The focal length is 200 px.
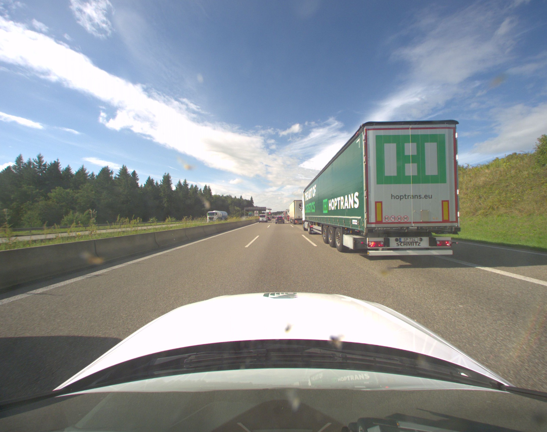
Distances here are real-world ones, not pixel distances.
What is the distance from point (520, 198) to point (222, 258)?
817 inches

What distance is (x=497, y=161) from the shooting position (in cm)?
2112

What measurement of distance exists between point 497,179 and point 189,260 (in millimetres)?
25794

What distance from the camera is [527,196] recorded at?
1408 centimetres

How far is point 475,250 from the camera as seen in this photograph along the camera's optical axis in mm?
8119

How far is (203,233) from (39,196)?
95301 millimetres

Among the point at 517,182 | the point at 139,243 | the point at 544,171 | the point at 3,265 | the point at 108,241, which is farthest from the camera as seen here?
the point at 517,182

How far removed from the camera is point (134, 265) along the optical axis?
6.88 metres

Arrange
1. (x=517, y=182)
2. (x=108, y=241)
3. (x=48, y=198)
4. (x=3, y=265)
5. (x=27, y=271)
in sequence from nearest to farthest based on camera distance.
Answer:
(x=3, y=265)
(x=27, y=271)
(x=108, y=241)
(x=517, y=182)
(x=48, y=198)

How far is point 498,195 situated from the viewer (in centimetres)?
1608

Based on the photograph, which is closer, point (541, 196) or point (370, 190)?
point (370, 190)

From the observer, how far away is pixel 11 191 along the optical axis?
2772 inches

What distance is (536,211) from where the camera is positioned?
12755 millimetres

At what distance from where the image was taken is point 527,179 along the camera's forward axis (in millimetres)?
15468

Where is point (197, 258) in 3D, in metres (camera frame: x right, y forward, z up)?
(-3.05, 7.77, -1.62)

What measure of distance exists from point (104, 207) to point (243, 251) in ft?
289

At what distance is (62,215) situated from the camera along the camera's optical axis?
197 ft

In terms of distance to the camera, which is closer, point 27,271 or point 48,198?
point 27,271

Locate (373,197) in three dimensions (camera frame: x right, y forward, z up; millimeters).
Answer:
(2366, 5059, 411)

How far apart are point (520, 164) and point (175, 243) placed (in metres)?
29.2

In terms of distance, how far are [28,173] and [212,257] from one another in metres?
118

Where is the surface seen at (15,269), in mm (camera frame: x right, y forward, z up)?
(-6561, 5139, -1349)

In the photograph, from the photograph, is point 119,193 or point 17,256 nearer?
point 17,256
